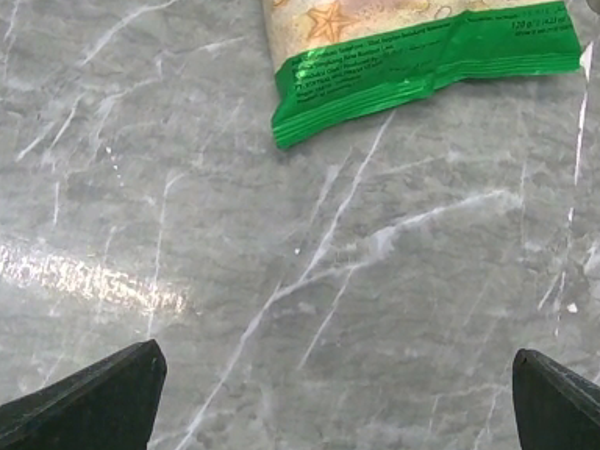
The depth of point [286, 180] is 12.7 inches.
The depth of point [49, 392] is 4.4 inches.
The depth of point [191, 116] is 12.6 inches.
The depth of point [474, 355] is 12.6 inches.
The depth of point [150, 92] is 12.5 inches.
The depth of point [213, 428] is 11.1 inches.
